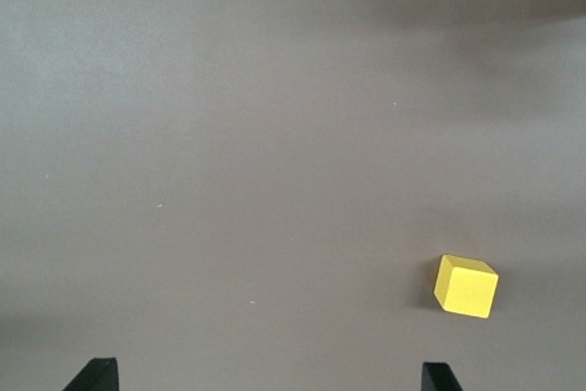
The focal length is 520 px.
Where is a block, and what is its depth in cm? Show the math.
Pixel: (466, 287)
Endpoints: (436, 280), (495, 292)
Span in pixels = sqrt((495 - 436)^2 + (292 - 280)^2) = 60 px
True span: about 6.2 cm
Depth = focal length * true span / span in pixels = 520 * 6.2 / 60 = 53.7 cm
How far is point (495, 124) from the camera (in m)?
0.56
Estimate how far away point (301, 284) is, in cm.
58.9
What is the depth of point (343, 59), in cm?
54.9
